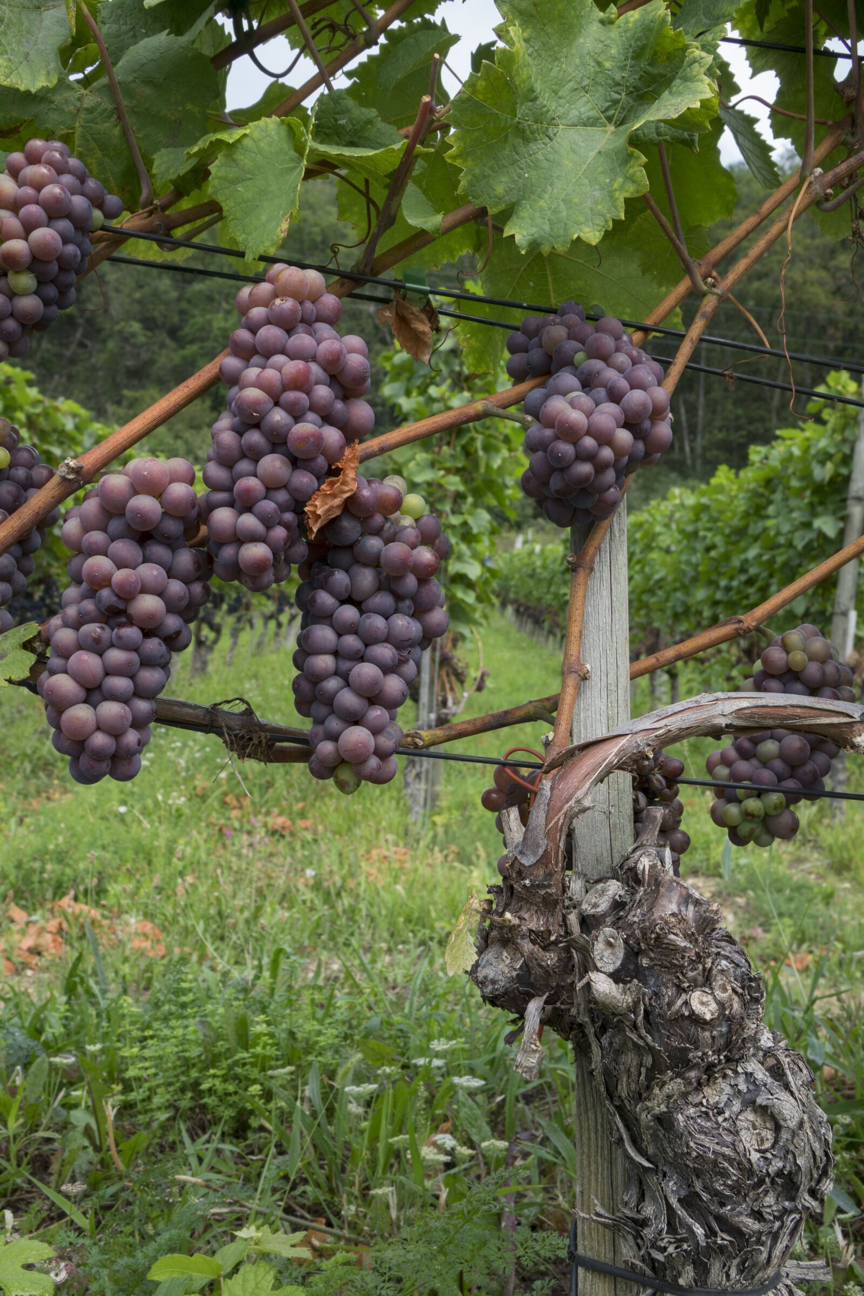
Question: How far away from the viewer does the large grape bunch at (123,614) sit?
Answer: It's about 65.9 cm away.

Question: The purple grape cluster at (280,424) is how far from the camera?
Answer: 65.0 cm from the camera.

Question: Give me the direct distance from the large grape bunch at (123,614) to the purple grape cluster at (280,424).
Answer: Roughly 12.5 cm in a straight line.

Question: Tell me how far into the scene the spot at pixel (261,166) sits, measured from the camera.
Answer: I'd estimate 70.8 cm.

